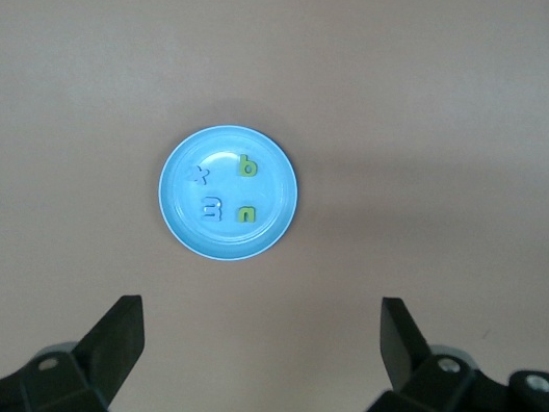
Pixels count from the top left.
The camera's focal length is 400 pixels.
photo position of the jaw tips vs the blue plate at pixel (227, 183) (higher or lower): Lower
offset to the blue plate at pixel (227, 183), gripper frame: Left 8.0 centimetres, then up 0.0 centimetres, then forward 44.0 centimetres
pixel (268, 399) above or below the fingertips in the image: Below
